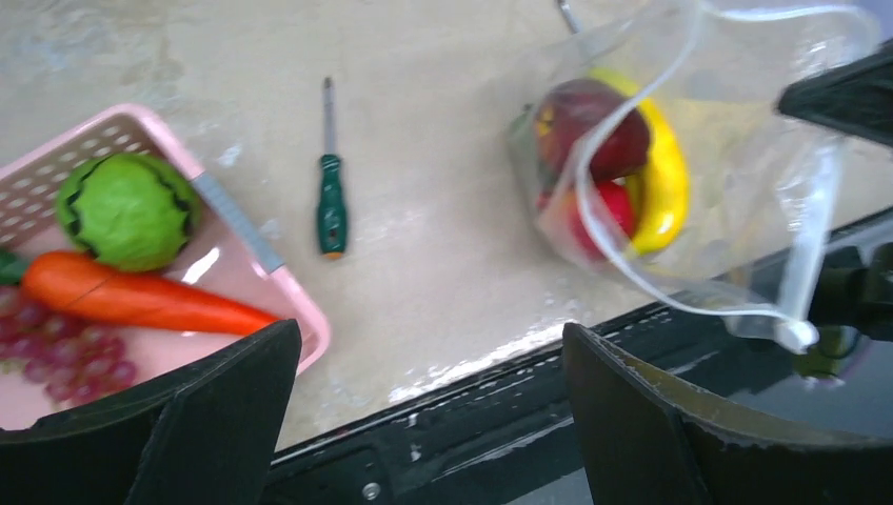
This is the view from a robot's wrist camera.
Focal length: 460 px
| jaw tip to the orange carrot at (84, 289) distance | 29cm |
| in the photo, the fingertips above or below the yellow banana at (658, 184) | below |
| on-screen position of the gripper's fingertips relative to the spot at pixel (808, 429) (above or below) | above |
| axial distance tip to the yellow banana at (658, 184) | 19cm |
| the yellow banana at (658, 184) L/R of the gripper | right |
